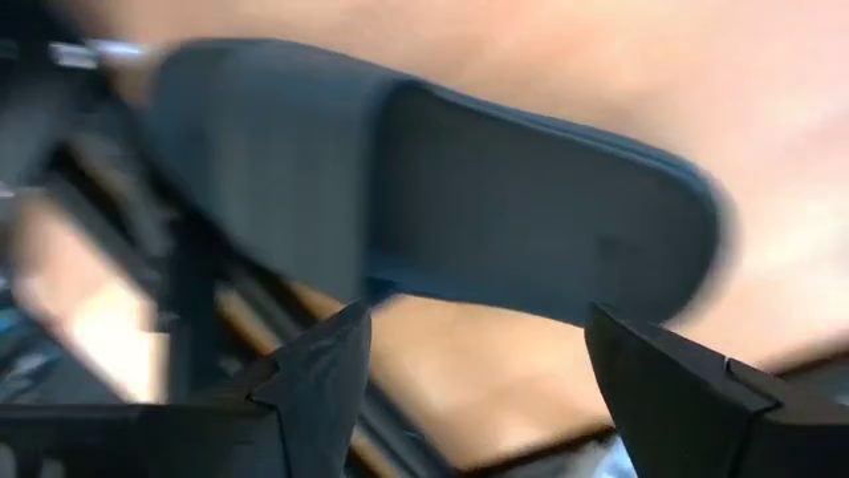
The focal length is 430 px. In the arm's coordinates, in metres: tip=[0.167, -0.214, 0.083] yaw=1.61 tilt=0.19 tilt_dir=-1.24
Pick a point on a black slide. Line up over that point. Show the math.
Black slide: at (438, 199)
Going straight down, the gripper lands at: (485, 226)
Offset right in the picture ≈ -0.019 m
Offset up in the picture ≈ 0.011 m
Picture right, in the arm's axes = (cos(yaw), sin(yaw)) = (cos(1.61), sin(1.61)) = (-0.039, 0.999)
Picture up, in the arm's axes = (-sin(yaw), cos(yaw)) = (-0.999, -0.039)
Move = offset right × picture right + offset up × picture up = -0.019 × (-0.039, 0.999) + 0.011 × (-0.999, -0.039) = (-0.010, -0.019) m
Goal = tip + move = (0.167, -0.214) + (-0.010, -0.019) = (0.157, -0.233) m
Distance to move = √((-0.010)² + (-0.019)²) = 0.021 m
Already lined up (within 0.02 m)? 0.021 ≥ 0.02, so no
